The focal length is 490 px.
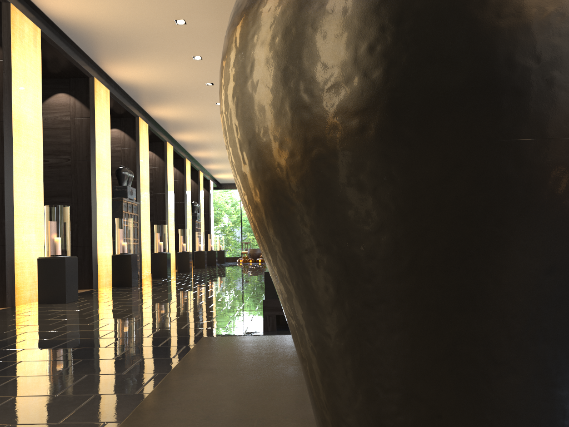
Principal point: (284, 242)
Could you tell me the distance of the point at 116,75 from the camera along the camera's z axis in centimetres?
1028

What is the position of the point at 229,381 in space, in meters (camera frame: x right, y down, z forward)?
(-0.08, 0.21, 0.76)

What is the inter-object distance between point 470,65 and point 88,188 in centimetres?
1020

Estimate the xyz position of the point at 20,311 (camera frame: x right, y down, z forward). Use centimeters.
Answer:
(-330, 85, 614)

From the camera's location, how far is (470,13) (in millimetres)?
198

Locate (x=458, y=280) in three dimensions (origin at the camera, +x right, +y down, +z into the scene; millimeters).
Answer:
(80, 17, 228)

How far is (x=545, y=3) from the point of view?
194 mm

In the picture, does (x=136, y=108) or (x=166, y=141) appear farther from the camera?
(x=166, y=141)

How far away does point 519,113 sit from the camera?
0.66 ft

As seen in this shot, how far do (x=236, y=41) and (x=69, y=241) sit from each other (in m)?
7.53

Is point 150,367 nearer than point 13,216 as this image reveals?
Yes

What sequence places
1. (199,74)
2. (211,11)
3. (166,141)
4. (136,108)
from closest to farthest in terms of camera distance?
1. (211,11)
2. (199,74)
3. (136,108)
4. (166,141)

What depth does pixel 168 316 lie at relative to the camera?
5.38 meters

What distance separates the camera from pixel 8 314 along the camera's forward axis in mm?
5786

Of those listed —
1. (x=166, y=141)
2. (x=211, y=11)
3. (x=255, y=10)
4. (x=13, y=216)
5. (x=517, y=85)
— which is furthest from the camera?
(x=166, y=141)

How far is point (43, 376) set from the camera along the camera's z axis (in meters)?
2.86

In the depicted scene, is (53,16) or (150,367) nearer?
(150,367)

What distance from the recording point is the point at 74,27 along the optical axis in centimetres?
803

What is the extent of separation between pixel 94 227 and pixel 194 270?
7.61 m

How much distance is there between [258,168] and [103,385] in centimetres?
269

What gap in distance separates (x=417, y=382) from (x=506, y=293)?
64 millimetres

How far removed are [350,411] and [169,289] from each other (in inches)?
352

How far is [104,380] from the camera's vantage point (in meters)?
2.76
